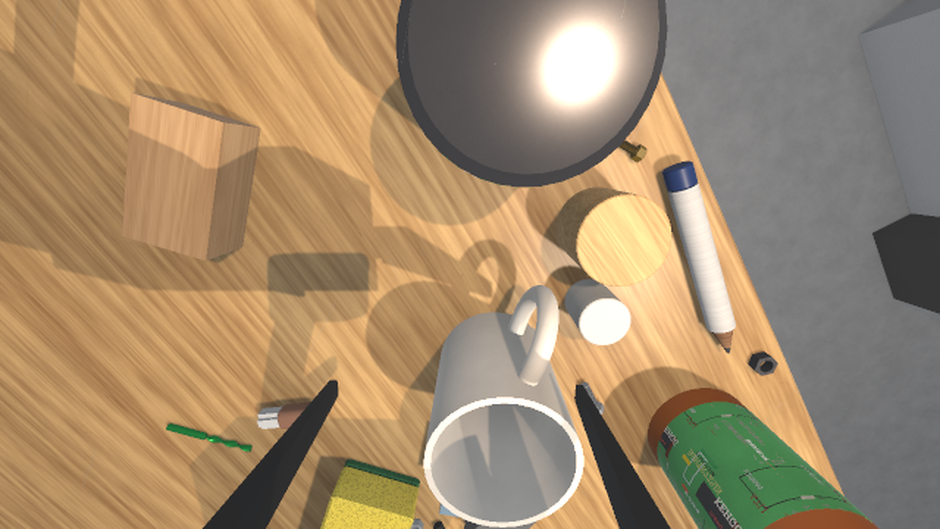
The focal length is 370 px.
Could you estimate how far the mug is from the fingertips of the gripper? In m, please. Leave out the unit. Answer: 0.080
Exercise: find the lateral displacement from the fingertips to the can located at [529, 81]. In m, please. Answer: right: 0.023
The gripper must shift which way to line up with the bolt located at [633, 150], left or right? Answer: right
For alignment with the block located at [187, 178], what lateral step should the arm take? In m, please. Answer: left: 0.136
